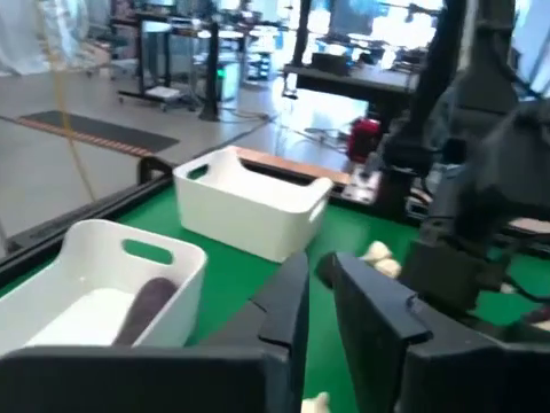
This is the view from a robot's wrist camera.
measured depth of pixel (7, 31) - 443.6 cm.
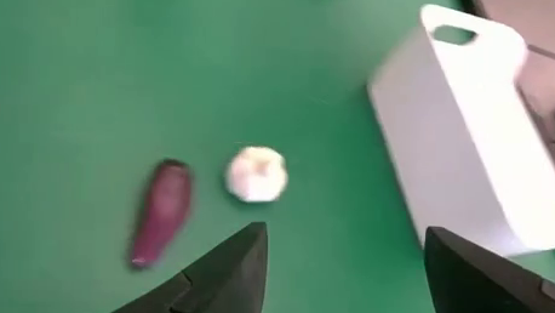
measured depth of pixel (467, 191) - 24.9 cm.
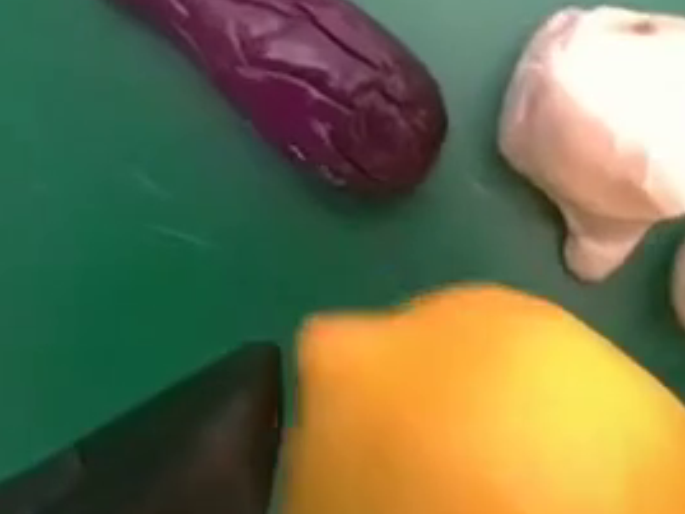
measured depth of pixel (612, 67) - 9.8 cm.
